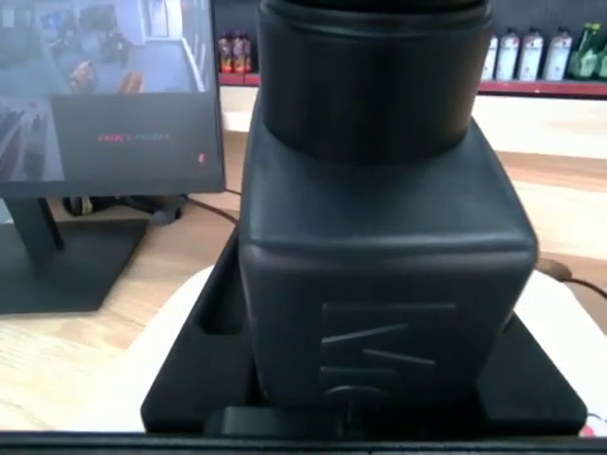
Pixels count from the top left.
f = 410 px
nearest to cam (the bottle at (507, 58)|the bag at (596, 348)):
The bag.
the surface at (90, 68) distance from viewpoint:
39.3 cm.
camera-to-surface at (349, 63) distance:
5.2 cm.
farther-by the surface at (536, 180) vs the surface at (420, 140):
39.5 cm.
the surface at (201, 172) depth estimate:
41.9 cm.
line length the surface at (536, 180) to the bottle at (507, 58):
133.6 cm.
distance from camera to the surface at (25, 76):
39.5 cm.
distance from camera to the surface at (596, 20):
147.1 cm.
